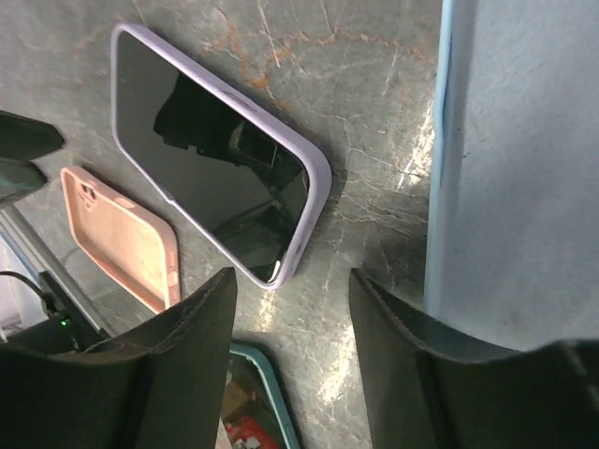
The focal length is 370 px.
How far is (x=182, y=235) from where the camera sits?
0.764ft

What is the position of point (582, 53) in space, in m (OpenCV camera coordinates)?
(0.066, -0.040, 0.085)

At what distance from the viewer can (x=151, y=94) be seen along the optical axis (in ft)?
0.618

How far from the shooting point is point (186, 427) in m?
0.078

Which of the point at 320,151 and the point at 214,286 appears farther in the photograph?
the point at 320,151

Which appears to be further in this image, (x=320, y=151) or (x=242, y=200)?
(x=242, y=200)

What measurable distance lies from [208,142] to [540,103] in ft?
0.426

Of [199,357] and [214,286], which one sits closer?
[199,357]

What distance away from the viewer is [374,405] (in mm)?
99

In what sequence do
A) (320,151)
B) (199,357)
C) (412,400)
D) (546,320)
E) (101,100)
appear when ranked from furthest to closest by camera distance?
(101,100) → (320,151) → (546,320) → (199,357) → (412,400)

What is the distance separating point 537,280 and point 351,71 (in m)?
0.089

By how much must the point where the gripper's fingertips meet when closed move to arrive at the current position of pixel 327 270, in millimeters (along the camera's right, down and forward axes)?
(15, -1, 13)

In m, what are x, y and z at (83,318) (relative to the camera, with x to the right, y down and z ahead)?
(-0.252, 0.110, 0.428)

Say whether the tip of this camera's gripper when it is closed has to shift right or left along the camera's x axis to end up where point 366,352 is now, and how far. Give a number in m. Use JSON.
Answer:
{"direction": "right", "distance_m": 0.022}

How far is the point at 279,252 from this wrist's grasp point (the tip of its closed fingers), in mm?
16

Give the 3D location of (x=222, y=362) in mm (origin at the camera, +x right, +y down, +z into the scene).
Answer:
(-24, 43, 114)

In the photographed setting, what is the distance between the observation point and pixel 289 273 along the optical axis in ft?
0.554

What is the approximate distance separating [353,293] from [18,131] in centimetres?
19.7

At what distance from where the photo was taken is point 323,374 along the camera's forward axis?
185 millimetres

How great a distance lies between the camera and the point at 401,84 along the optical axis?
11.8cm

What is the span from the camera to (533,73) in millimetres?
91

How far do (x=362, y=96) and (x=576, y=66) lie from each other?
0.199 feet

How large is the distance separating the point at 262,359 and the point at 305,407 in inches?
1.41

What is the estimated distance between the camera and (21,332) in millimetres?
408

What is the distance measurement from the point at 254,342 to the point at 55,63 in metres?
0.261

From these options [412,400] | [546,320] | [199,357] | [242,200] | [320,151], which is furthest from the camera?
[242,200]

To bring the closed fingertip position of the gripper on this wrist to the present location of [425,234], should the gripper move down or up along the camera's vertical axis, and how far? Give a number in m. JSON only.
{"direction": "up", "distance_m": 0.018}
